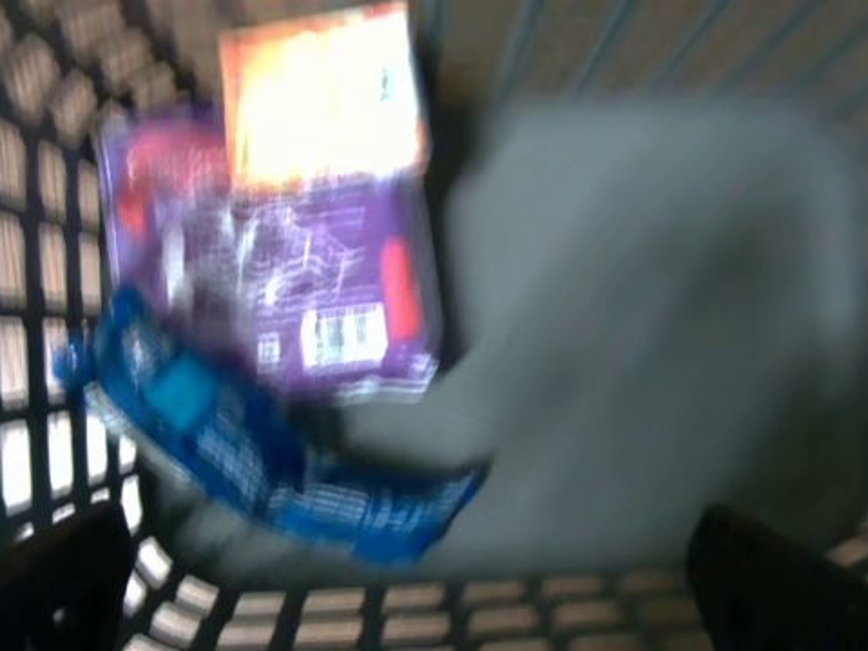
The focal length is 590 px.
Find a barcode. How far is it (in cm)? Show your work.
Pixel: (343, 332)
Edge pixels: (301, 340), (385, 331)
Size in pixels = √((385 - 301)² + (340 - 331)²) = 84 px
True size ≈ 3.5 cm
Depth = focal length × true size / size in pixels = 590 × 3.5 / 84 = 24.6 cm
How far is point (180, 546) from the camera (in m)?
0.285
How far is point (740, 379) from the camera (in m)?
0.303
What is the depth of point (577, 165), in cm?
30.3
